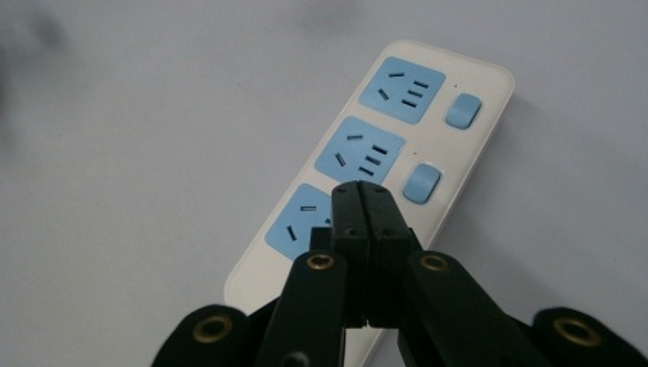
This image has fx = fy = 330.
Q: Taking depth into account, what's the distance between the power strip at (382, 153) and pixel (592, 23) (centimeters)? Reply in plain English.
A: About 15.1 centimetres.
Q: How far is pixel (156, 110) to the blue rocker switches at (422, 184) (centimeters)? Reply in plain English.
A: Roughly 20.1 centimetres in a straight line.
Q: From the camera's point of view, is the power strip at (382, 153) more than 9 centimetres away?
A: Yes.
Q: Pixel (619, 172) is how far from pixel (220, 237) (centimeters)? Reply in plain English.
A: Around 20.6 centimetres.
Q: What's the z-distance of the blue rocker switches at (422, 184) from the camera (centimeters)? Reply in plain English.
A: It's 14.6 centimetres away.
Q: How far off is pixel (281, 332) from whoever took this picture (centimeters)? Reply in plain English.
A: It's about 5.2 centimetres away.
